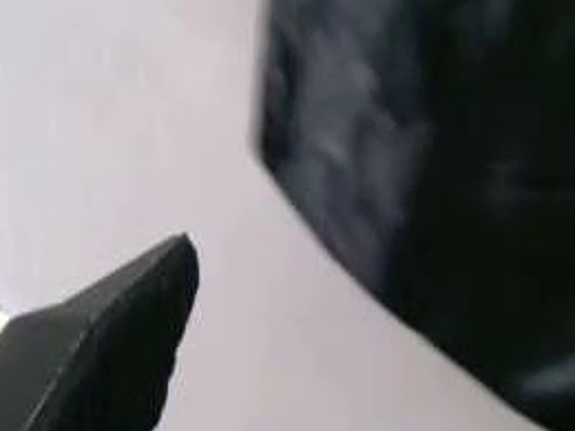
distance camera the spot at <32, 381>
[millimetres]
Answer:
Approx. 88 millimeters
distance camera the spot at <248, 339>
[millimetres]
Answer:
Approx. 621 millimeters
distance camera the spot at <381, 102>
[millimetres]
Answer:
Approx. 388 millimeters
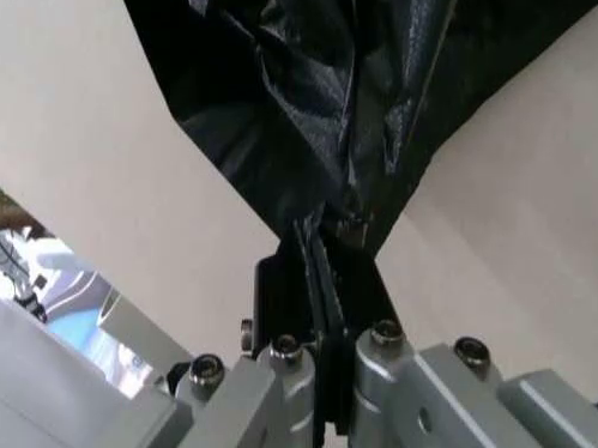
distance camera the spot at <334, 315>
[millimetres]
Answer:
Approx. 102 millimeters
distance camera the spot at <542, 59>
[millimetres]
Answer:
Approx. 309 millimeters
distance camera the spot at <193, 232>
[millimetres]
Answer:
Approx. 471 millimeters
